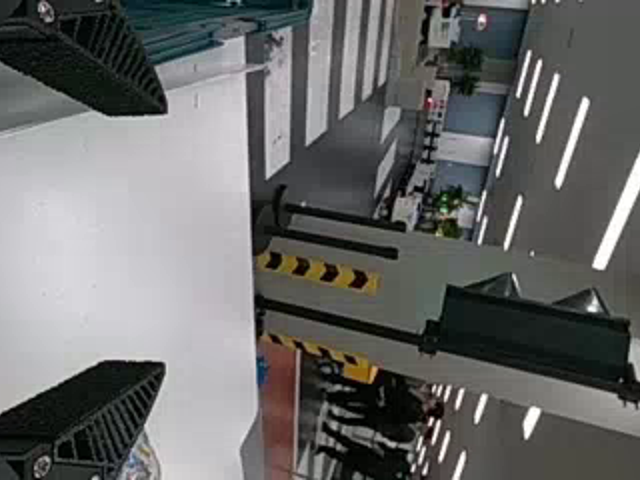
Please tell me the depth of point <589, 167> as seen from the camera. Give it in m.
4.98

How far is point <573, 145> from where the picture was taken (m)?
5.70

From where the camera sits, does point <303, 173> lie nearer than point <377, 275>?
nope

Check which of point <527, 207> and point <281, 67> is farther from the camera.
point <527, 207>

